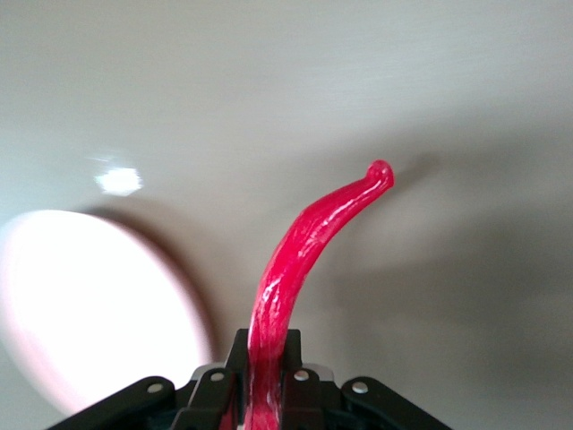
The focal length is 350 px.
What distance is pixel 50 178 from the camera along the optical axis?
0.893ft

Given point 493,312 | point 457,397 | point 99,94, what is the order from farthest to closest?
point 99,94
point 457,397
point 493,312

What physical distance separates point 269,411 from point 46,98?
261 millimetres

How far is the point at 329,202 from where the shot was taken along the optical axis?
0.142 metres

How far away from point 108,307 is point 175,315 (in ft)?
0.225

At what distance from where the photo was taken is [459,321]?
0.633 ft

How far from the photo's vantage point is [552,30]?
0.474 ft

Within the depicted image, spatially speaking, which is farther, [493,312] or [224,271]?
[224,271]

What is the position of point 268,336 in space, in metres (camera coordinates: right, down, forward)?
(-0.008, 0.046, 0.136)

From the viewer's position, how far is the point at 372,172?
0.142 metres

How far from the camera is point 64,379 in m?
0.307

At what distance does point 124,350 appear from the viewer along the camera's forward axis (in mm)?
289

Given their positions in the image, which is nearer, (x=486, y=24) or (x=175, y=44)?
(x=486, y=24)

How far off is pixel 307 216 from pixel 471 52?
0.107 metres

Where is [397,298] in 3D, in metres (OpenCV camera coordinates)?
(0.063, 0.047, 0.202)

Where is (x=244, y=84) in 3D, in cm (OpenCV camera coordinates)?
(-2.5, -7.6, 19.6)

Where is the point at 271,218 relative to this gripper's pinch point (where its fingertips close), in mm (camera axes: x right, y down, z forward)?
(-1, -63, 50)

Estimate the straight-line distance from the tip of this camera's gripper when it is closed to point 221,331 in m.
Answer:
0.099

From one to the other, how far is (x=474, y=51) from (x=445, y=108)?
0.087 feet

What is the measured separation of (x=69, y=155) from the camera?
258mm

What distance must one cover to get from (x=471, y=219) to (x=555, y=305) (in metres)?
0.060

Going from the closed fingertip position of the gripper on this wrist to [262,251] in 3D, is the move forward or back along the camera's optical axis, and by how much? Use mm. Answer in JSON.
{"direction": "forward", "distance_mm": 59}

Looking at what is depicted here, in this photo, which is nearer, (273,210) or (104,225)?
(273,210)

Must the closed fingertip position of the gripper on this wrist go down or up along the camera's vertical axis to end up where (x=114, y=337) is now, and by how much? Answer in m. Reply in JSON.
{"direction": "down", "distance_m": 0.037}

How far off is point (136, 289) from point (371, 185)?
20.4cm

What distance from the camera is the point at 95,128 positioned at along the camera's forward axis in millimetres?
242

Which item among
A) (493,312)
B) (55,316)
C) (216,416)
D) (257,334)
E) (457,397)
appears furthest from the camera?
(55,316)
